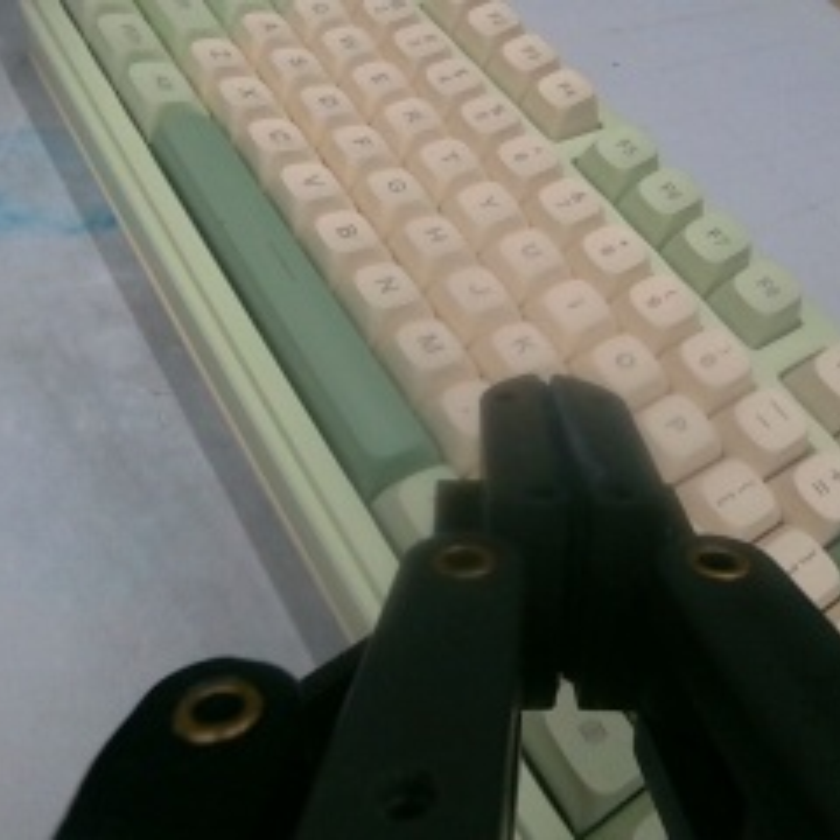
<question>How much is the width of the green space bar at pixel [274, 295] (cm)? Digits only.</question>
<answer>1.7</answer>
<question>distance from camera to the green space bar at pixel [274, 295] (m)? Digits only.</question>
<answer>0.166</answer>
